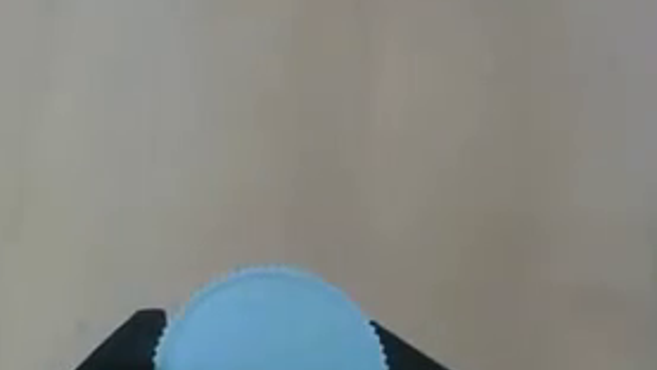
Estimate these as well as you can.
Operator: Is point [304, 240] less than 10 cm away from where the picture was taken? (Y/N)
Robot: N
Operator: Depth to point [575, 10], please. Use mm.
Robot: 234 mm
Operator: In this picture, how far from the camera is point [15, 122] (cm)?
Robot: 21.4 cm
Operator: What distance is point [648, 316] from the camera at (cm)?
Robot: 21.1 cm
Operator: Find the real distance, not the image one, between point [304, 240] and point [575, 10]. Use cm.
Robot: 10.2 cm
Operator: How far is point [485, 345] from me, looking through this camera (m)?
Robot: 0.206 m
